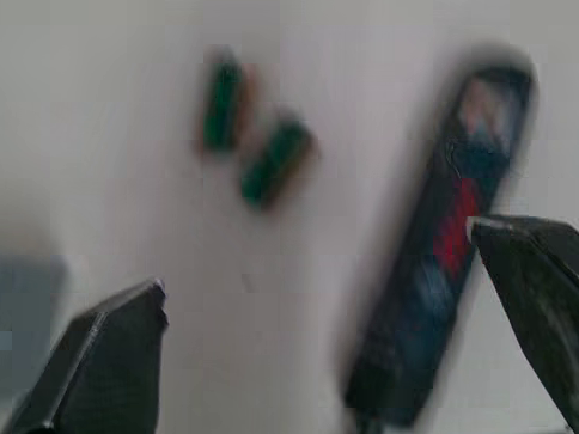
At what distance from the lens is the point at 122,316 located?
84mm

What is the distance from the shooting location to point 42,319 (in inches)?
8.59

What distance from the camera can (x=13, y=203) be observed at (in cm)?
24.3

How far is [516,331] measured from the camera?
8.8cm

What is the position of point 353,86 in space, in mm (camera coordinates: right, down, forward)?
(33, -67, 246)

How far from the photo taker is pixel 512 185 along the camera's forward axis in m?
0.231

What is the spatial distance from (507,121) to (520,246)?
0.514ft

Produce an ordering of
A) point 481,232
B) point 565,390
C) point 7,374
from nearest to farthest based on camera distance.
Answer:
point 565,390
point 481,232
point 7,374

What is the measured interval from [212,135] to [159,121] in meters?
0.031

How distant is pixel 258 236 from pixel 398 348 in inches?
3.31

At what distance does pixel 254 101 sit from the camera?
246 millimetres

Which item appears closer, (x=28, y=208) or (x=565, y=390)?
(x=565, y=390)

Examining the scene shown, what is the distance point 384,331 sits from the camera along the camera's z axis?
20.3 centimetres

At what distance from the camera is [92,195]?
0.242 metres

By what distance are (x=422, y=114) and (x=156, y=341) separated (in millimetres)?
190

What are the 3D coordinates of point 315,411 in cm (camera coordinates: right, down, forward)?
(1.2, 9.0, 21.2)

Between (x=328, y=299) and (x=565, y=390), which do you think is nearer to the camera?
(x=565, y=390)

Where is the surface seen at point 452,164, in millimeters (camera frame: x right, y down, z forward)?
(74, -24, 215)

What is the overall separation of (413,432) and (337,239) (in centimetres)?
9.3

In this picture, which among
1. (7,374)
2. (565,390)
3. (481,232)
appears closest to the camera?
(565,390)

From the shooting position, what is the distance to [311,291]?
225 millimetres

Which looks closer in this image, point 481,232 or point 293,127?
point 481,232

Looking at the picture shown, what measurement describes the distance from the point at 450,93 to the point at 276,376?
0.165 m
